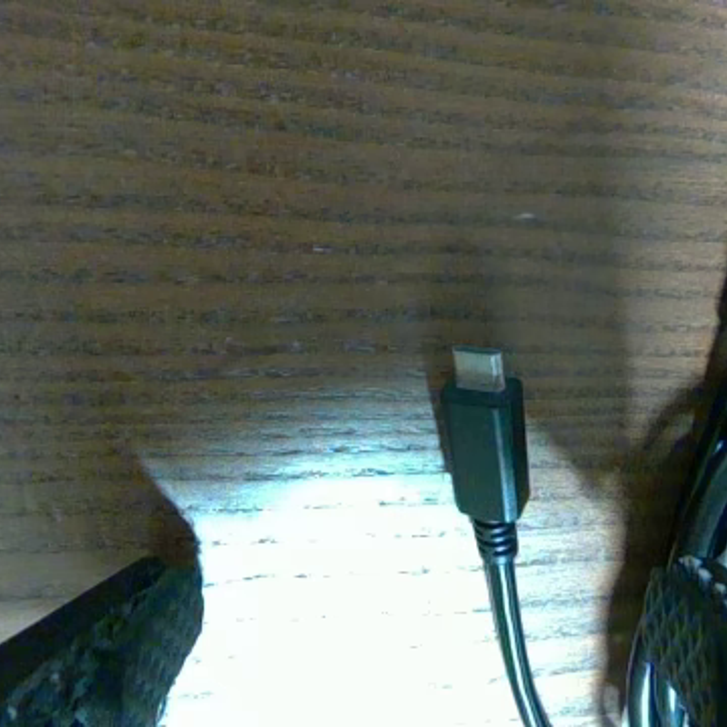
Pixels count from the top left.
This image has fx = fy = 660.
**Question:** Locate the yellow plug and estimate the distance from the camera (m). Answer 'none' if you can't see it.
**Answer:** none

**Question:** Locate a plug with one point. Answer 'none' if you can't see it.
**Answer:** column 485, row 437

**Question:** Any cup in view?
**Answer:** Nope

